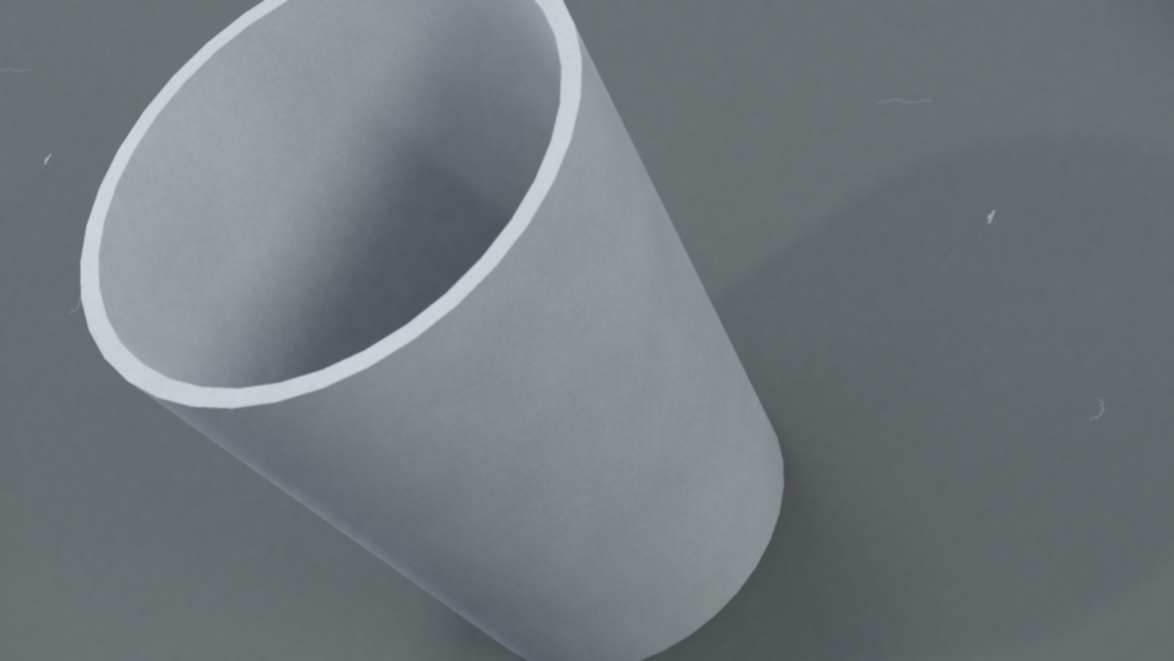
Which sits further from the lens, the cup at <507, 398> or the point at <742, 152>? The point at <742, 152>
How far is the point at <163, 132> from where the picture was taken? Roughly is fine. 42 centimetres
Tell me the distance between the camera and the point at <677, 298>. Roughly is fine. 41 centimetres
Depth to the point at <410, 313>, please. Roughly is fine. 46 centimetres
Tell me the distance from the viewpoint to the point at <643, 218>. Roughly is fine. 40 centimetres
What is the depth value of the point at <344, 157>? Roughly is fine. 44 centimetres
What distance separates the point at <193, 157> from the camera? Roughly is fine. 43 centimetres
